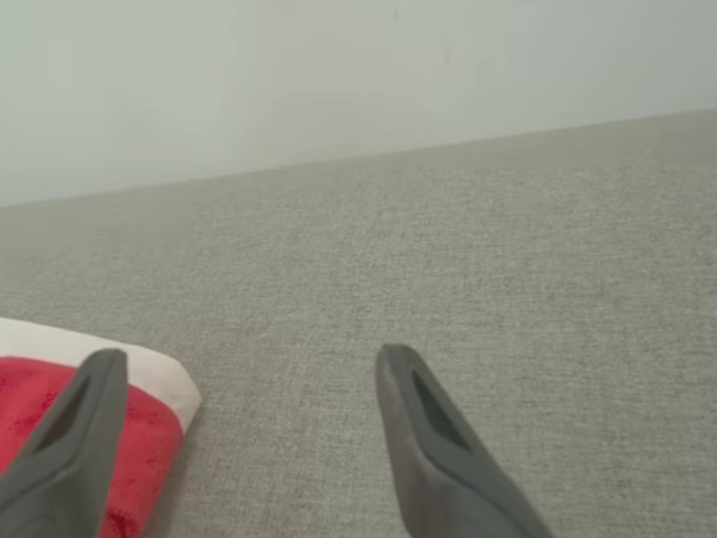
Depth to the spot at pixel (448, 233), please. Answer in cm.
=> 26.2
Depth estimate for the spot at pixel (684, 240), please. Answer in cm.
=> 22.2
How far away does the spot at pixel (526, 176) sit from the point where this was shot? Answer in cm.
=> 29.2
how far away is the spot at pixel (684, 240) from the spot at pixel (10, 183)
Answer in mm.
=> 637
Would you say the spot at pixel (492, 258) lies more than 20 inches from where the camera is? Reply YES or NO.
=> NO
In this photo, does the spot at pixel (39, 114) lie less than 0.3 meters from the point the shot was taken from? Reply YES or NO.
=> NO
